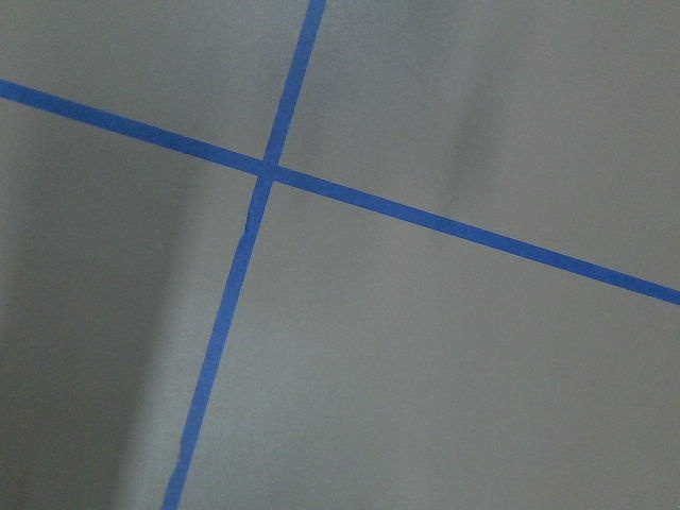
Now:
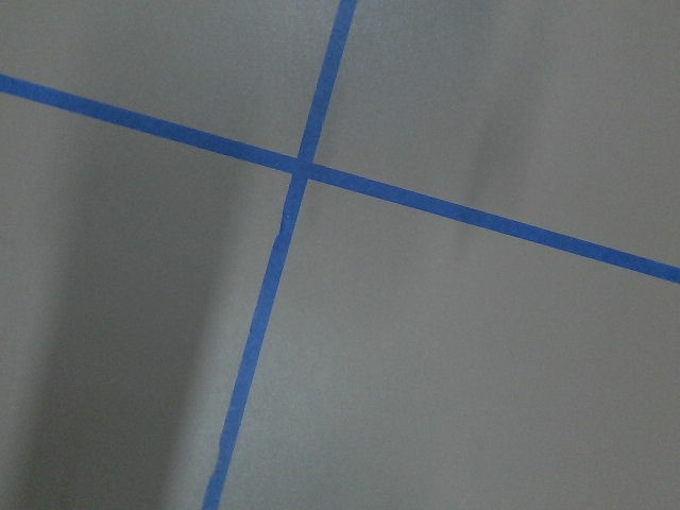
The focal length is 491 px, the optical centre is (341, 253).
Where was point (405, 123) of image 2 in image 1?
[369, 129]
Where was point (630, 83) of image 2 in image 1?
[581, 98]
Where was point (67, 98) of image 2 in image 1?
[28, 93]
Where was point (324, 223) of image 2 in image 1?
[288, 225]
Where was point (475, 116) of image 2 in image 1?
[436, 124]
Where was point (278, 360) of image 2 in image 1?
[241, 360]
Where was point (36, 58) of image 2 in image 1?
out of view
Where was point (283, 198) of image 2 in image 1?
[248, 199]
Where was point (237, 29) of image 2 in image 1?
[204, 30]
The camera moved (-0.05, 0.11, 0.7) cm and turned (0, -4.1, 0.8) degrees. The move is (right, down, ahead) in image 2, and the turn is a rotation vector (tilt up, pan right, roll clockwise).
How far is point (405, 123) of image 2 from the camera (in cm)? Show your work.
In image 1: (369, 129)
Lens distortion: small
Corrected for the turn = (369, 129) rotated by (0, 4.1, -0.8) degrees = (403, 128)
Shift in y = 128 − 123 = 5 px, too small to triangulate
Estimated depth ≈ 30.5 cm
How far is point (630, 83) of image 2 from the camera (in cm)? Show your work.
In image 1: (581, 98)
Lens distortion: small
Corrected for the turn = (581, 98) rotated by (0, 4.1, -0.8) degrees = (624, 88)
Shift in x = 624 − 630 = -6 px, too small to triangulate
Estimated depth ≈ 31.5 cm
